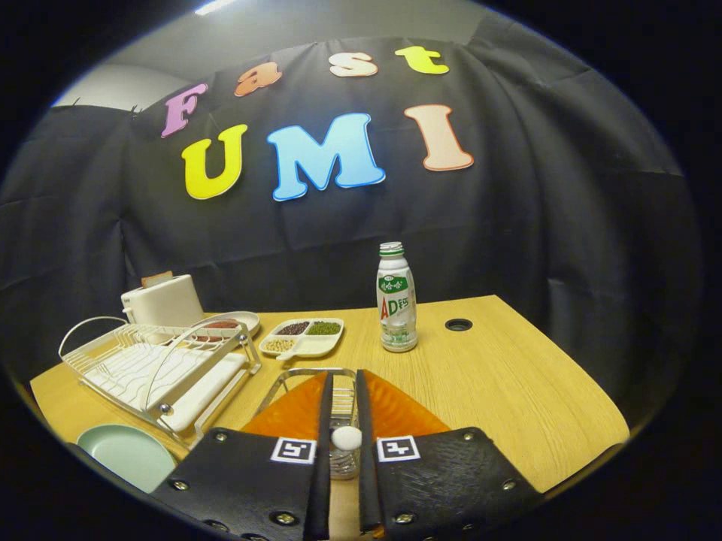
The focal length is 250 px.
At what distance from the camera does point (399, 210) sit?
26.76 inches

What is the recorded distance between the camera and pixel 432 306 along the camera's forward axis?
583 millimetres

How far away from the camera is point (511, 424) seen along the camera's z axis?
6.63 inches

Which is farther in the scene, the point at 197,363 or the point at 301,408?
the point at 197,363

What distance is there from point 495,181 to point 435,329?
21.81 inches

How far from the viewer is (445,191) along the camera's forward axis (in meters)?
0.659

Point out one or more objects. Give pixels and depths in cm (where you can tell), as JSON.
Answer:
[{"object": "rack", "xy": [161, 364], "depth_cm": 29.7}, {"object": "table", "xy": [499, 391], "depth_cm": 23.0}, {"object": "shallow dish", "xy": [232, 324]}, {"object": "white divided tray", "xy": [304, 336], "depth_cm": 44.2}]

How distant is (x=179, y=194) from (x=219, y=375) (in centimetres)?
80.1

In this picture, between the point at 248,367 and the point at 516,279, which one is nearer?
the point at 248,367

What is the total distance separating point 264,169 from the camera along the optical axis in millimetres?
687

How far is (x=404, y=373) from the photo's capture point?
315mm

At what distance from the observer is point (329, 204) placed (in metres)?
0.693

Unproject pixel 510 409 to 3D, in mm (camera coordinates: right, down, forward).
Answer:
(169, 173, 192)

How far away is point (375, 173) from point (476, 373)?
629 mm

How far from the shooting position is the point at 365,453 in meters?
0.060

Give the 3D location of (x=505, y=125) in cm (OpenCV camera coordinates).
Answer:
(48.6, -56.1, 57.1)

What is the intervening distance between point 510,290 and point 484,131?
0.597 m
